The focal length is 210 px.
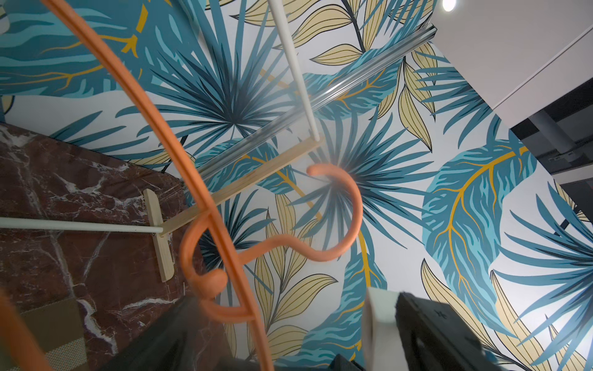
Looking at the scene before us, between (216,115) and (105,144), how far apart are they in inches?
10.18

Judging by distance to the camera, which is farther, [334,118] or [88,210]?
[334,118]

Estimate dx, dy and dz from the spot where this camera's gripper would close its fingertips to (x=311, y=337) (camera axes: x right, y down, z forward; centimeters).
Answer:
(4.5, 35.4, 49.1)

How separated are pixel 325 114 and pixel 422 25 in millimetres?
391

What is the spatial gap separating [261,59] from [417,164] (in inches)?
19.80

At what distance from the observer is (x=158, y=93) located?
44.3cm

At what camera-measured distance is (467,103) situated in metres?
0.61

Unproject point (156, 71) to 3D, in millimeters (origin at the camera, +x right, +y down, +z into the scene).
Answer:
(-271, -206, 402)

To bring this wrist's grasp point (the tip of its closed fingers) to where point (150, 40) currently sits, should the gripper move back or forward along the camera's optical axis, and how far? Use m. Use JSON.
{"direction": "forward", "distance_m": 0.260}

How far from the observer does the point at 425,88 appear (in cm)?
64.6

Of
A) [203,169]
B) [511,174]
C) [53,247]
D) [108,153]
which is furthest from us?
[203,169]

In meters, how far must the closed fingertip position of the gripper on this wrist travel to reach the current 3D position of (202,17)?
0.45

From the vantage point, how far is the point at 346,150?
663 mm

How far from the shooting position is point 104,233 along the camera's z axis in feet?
1.33

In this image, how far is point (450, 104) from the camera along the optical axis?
0.62 m

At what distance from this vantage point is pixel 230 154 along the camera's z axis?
729 millimetres

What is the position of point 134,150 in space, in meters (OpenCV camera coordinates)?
(-0.417, -0.083, 0.535)

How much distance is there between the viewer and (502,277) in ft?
1.68

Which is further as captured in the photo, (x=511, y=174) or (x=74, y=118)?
(x=511, y=174)

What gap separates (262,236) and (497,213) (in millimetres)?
651

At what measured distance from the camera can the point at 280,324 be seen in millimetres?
612

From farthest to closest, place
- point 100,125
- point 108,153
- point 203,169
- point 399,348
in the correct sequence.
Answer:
point 203,169
point 108,153
point 100,125
point 399,348

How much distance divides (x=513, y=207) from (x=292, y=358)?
2.297 feet

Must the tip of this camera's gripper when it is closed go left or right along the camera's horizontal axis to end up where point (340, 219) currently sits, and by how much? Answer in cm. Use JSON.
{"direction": "right", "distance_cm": 13.4}

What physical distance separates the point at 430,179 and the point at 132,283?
755mm

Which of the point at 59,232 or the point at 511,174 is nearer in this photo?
the point at 59,232

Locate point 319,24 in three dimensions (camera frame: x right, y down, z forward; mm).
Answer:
(55, -351, 487)
